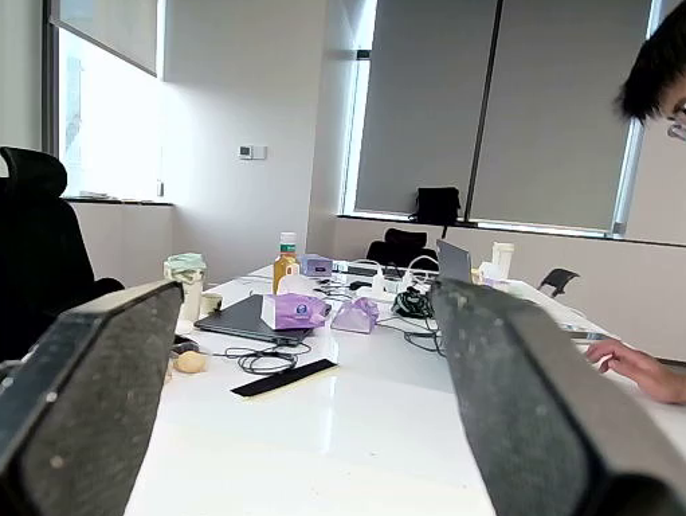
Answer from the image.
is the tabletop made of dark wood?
no, it's white and shiny
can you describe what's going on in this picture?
it's an office with a long white table covered in cables, tissue packs, a bottle and other odds and ends, seen between two dark gripper jaws. someone with dark hair and glasses is partly in view on the right with a hand on the table. there are dark chairs around and big windows with shades behind.
Please report the distance between the lens and the closed laptop located at <247, 317>. In inches, please. Round it.
37 inches.
Depth check: which is nearer the camera, the spot at <328, 367> or the black office chair located at <15, 245>?
The spot at <328, 367>.
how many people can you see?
just one
